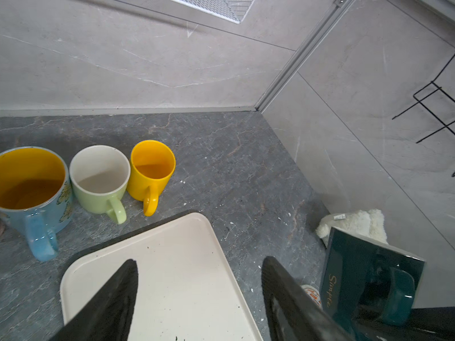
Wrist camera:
Because of the yellow mug located at 152,157, which side of the frame is the risky lane, left or right? Left
Counting the pale green mug located at 99,166 and the teal mug located at 23,180, how many lie further left in the image than the teal mug located at 23,180: one or none? None
If the gripper closed right now aiming at the pale green mug located at 99,166, on which side of the pale green mug located at 99,166, from the camera's view, would the gripper close, right or left? Right
Suppose a bug flipped the camera feed horizontally. Would the yellow mug located at 152,157 then show up to the right or left of the teal mug located at 23,180? Left
